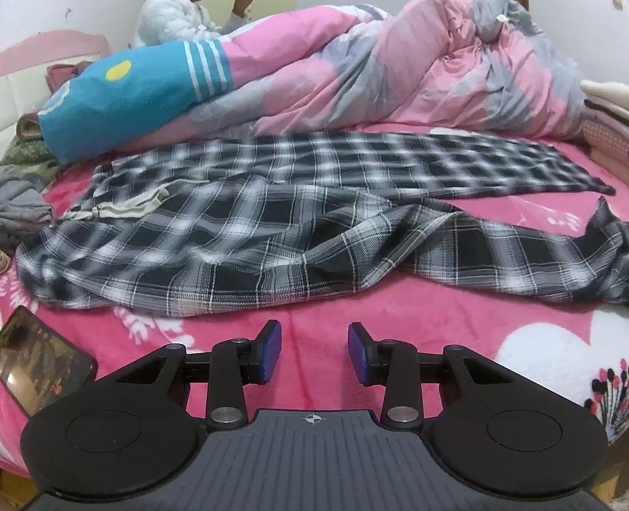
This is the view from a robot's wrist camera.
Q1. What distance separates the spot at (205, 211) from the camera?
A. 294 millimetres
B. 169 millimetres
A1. A

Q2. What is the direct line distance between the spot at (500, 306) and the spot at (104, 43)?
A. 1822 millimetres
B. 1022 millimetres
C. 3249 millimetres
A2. A

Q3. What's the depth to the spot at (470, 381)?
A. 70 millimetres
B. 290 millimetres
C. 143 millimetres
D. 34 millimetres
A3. A

